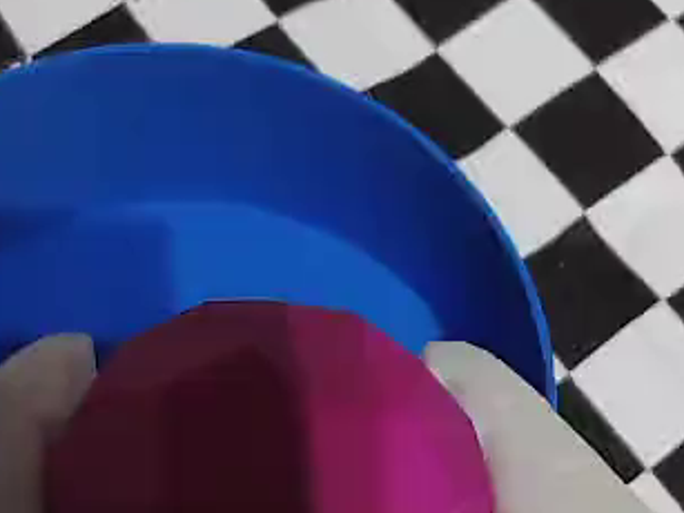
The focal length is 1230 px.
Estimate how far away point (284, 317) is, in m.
0.097
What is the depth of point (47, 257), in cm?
19.9
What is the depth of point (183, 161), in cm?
19.6
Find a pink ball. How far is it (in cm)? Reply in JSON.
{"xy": [272, 494], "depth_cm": 8.5}
